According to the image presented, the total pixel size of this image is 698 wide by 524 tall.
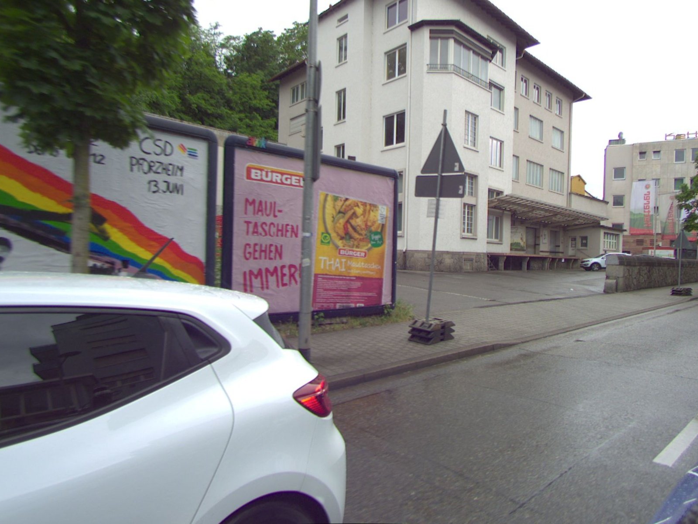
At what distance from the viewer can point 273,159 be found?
713cm

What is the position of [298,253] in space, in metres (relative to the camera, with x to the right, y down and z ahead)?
(-0.87, -0.13, 7.52)

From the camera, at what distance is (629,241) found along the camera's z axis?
5395 centimetres

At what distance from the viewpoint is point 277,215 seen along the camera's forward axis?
7224 millimetres

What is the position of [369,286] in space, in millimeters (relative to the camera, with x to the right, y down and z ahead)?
(414, 473, 8606)

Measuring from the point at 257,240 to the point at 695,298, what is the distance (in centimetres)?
1810

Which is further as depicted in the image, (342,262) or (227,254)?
(342,262)

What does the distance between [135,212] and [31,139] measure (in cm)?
227

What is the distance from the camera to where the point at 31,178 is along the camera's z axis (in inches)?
199

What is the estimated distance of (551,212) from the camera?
36513 mm

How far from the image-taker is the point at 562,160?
4345 cm

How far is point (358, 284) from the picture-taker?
8411mm

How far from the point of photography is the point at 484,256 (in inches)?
1109

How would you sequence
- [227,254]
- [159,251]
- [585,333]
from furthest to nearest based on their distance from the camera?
[585,333]
[227,254]
[159,251]

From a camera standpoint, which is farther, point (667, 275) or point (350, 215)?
point (667, 275)

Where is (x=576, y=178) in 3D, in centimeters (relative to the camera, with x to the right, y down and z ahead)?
(2481, -879, 4691)

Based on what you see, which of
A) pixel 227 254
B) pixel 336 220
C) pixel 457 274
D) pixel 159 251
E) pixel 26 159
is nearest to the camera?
pixel 26 159

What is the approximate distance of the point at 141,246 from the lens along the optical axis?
5.86 metres

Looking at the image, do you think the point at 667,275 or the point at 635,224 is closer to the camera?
the point at 667,275

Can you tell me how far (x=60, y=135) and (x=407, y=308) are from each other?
7370 mm

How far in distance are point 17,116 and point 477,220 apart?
26.6 metres

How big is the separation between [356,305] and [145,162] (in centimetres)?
432

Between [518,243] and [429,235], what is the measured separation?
15.8 metres
